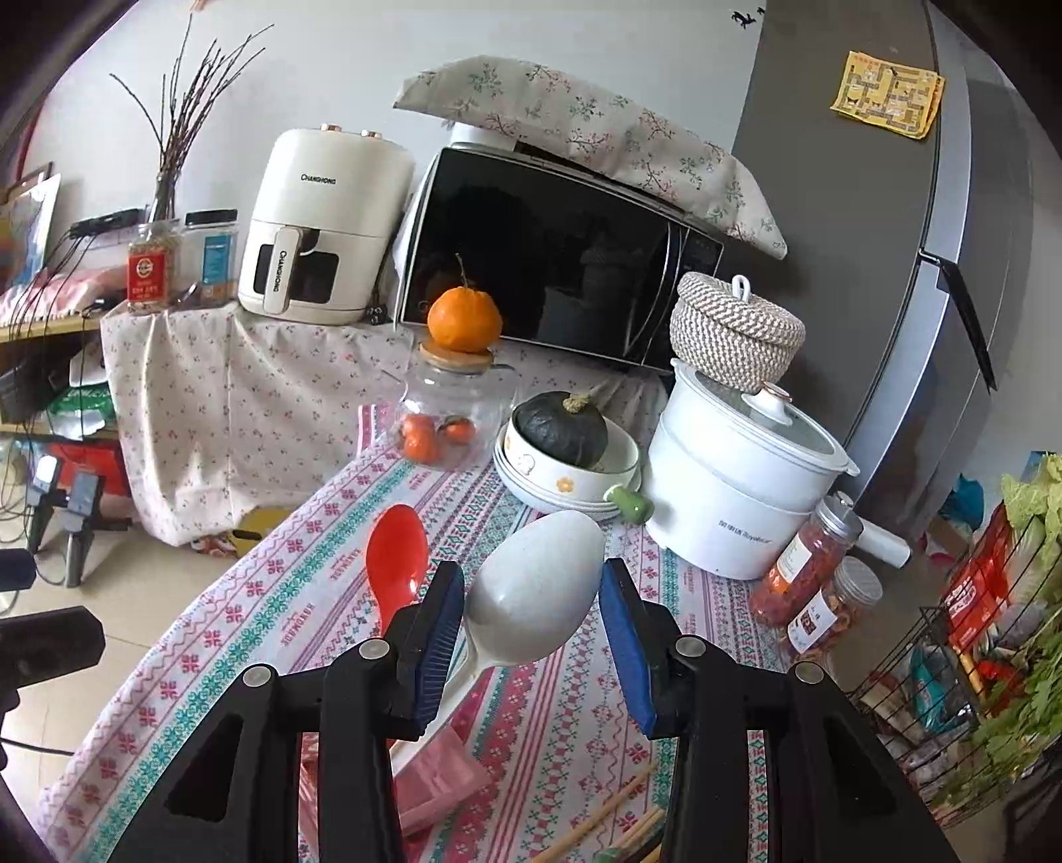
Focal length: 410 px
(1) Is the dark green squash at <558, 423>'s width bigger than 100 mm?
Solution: no
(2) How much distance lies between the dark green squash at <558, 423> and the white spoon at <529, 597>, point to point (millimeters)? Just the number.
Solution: 313
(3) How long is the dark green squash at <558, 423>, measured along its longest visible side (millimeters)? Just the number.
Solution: 101
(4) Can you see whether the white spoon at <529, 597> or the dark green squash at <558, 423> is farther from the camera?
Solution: dark green squash
